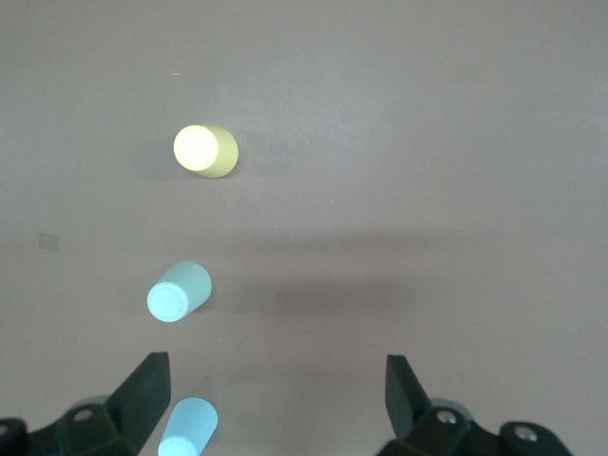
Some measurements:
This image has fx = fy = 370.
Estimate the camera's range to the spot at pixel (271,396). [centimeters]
Around 59.2 cm
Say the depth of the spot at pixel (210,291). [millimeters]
Around 564 mm
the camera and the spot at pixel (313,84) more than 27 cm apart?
Yep
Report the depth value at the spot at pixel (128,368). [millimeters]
Around 589 mm
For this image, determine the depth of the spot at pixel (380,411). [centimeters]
Around 59.1 cm
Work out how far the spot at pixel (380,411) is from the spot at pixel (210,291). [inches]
Around 13.2 in
